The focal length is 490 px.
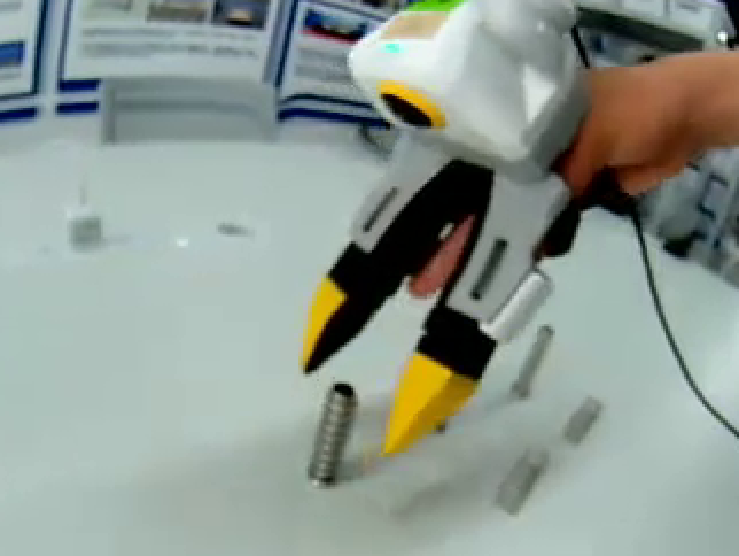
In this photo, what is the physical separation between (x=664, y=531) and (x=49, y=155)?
3.465ft

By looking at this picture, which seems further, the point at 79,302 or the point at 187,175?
the point at 187,175

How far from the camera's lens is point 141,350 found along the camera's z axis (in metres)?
0.297

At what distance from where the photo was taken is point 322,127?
2500 mm

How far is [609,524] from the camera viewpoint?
0.243 metres

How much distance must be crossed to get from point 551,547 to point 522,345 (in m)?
0.232

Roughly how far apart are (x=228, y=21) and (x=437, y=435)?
2187 mm

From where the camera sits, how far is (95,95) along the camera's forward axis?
68.16 inches

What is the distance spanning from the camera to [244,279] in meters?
0.426

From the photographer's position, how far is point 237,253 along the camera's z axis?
474mm

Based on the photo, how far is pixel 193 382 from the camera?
0.280 metres

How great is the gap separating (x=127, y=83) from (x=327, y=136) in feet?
5.566

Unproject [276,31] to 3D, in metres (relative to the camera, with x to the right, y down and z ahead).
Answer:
(-0.410, -1.198, 2.088)

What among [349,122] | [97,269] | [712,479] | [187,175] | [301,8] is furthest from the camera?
[349,122]

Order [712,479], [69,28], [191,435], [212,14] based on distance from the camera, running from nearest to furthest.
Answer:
1. [191,435]
2. [712,479]
3. [69,28]
4. [212,14]

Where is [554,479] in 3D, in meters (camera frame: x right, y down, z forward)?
(0.119, 0.121, 0.272)

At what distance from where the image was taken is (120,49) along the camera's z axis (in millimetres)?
1710

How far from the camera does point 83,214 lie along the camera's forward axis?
1.308 feet

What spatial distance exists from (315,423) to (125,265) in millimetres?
253

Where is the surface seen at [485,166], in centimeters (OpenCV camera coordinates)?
(4.6, -4.6, 19.1)

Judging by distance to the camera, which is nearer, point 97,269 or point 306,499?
point 306,499

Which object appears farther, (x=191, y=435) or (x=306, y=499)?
(x=191, y=435)

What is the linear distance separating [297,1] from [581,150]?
2.323 m
